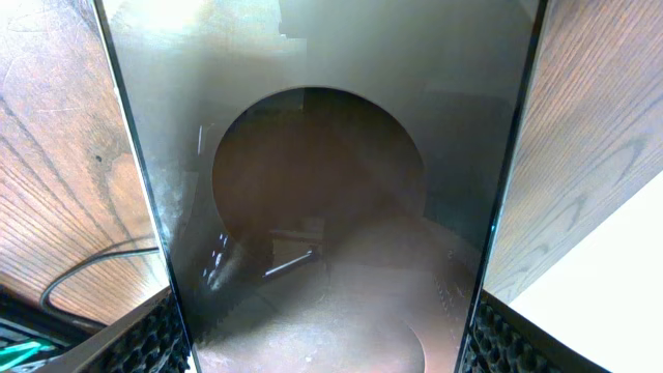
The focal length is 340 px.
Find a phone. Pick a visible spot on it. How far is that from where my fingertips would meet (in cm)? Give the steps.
Where the fingertips would meet: at (331, 305), depth ~ 9.5 cm
Phone: at (323, 113), depth ~ 6.6 cm
Forward = object depth - fingertip depth = 6.6 - 9.5 = -2.9 cm
Right of the fingertips ~ -0.1 cm
Down from the fingertips ~ -4.8 cm
Total distance = sqrt(forward**2 + right**2 + down**2) = sqrt((-2.9)**2 + (-0.1)**2 + (-4.8)**2) = 5.6 cm
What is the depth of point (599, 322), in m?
0.581
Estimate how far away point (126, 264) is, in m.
0.315
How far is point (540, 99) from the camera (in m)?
0.268
